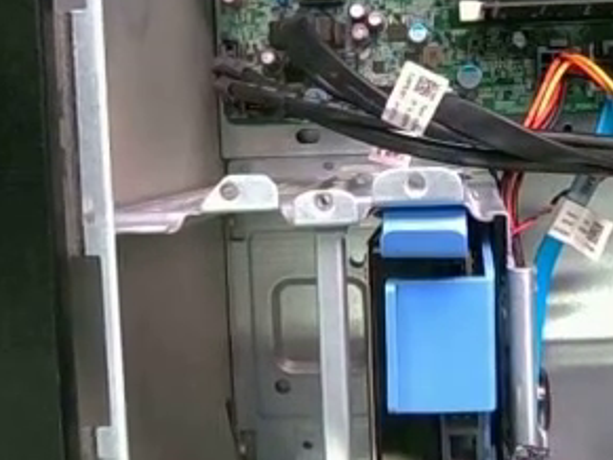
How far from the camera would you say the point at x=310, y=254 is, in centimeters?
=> roughly 32.1 cm
